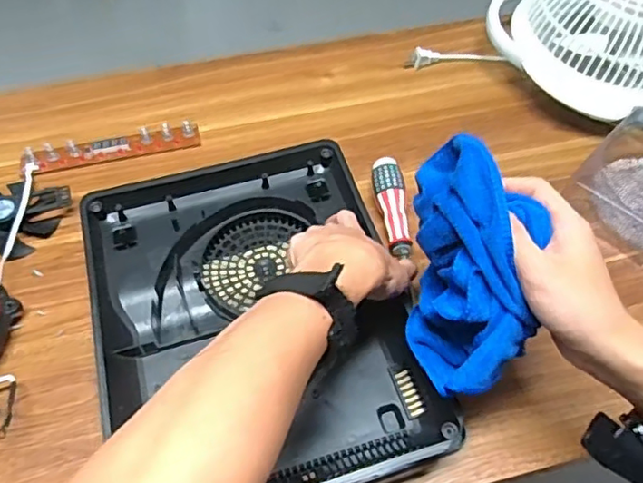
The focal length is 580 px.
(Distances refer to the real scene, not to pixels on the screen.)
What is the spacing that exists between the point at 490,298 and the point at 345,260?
0.11 metres

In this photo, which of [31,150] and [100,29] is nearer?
[31,150]

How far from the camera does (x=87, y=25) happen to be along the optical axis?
230.8 centimetres

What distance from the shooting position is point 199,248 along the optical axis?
577mm

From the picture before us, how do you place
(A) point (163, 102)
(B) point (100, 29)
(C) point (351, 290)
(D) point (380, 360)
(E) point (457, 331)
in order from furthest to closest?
1. (B) point (100, 29)
2. (A) point (163, 102)
3. (D) point (380, 360)
4. (E) point (457, 331)
5. (C) point (351, 290)

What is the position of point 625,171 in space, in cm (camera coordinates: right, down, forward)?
(36.1, -8.3, 69.5)

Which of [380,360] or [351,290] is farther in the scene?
[380,360]

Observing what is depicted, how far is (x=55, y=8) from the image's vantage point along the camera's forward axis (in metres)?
2.26

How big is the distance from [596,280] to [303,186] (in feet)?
1.06

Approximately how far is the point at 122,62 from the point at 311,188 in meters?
2.05

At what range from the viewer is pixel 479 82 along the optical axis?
2.524ft

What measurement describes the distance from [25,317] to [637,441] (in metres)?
0.54

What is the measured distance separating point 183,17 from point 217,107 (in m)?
1.84

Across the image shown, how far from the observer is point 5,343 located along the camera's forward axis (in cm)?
55.5

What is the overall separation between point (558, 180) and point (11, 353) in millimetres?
590

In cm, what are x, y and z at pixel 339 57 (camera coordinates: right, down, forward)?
(2.5, -25.2, 80.2)

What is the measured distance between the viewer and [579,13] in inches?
26.91

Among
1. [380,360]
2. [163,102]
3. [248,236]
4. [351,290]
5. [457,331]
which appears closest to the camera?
[351,290]

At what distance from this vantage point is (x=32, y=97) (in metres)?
0.79

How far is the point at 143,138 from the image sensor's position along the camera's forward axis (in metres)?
0.70

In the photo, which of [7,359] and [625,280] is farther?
[625,280]

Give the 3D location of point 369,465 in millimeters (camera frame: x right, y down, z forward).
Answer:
(40, 188, 491)

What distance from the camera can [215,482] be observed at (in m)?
0.24
